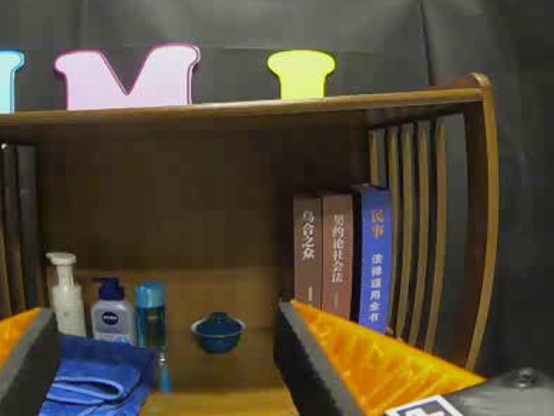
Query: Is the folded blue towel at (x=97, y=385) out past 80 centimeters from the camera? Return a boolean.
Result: false
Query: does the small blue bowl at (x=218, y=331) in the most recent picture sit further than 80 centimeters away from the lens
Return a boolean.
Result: false
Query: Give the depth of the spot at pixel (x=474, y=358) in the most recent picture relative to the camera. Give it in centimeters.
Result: approximately 41.3 centimeters
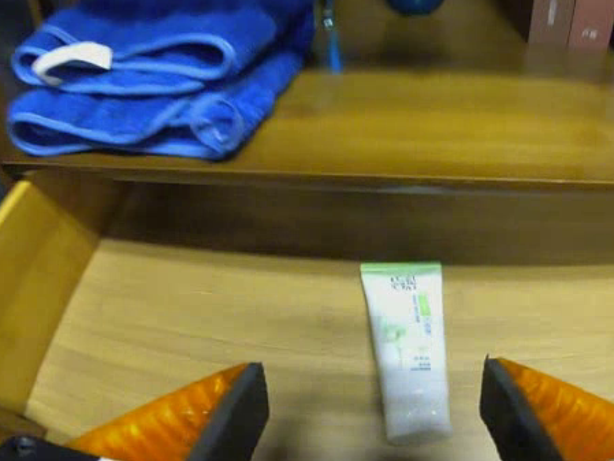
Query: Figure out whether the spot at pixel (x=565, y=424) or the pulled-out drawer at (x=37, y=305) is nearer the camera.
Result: the spot at pixel (x=565, y=424)
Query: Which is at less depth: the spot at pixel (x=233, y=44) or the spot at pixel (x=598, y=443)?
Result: the spot at pixel (x=598, y=443)
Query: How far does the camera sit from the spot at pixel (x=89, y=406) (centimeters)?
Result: approximately 26.4 centimeters
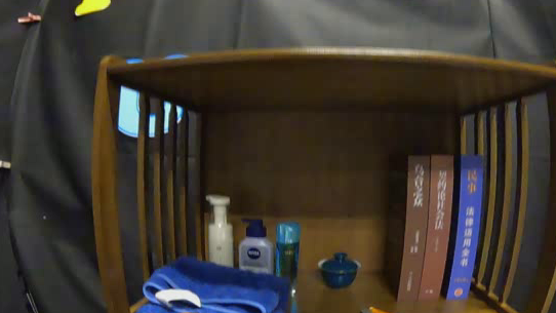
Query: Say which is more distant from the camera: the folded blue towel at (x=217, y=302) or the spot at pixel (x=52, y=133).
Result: the spot at pixel (x=52, y=133)
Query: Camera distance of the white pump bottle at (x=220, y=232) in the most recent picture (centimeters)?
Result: approximately 55.9 centimeters
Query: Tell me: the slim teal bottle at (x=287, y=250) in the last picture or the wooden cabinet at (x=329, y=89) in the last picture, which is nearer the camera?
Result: the wooden cabinet
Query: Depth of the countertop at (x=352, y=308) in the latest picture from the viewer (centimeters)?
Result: approximately 45.3 centimeters
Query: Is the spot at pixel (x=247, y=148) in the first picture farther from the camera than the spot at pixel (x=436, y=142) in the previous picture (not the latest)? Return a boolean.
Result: true
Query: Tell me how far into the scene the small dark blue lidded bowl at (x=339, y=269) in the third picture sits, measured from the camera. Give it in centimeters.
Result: approximately 54.2 centimeters
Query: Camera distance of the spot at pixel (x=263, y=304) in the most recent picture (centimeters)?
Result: approximately 36.8 centimeters
